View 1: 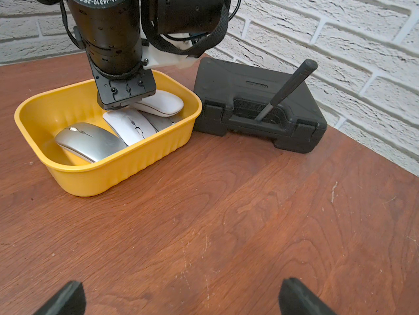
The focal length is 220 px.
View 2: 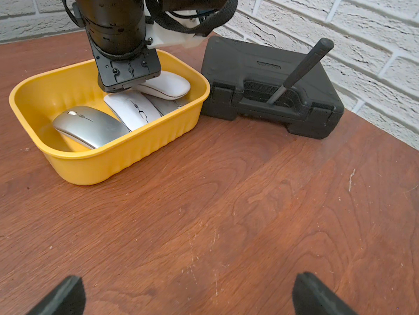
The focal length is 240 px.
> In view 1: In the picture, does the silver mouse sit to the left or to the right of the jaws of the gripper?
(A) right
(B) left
(B)
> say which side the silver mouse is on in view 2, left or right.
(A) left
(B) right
(A)
